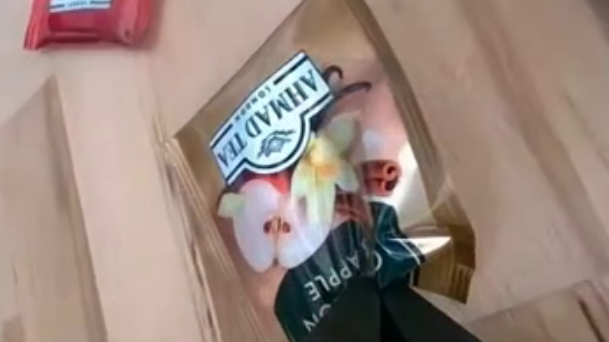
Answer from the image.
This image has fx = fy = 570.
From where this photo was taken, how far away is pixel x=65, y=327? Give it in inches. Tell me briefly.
Roughly 6.8 inches.

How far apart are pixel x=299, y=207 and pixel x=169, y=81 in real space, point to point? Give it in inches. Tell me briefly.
Somewhere around 2.2 inches.

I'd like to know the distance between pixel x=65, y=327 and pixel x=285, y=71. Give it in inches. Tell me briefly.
4.2 inches

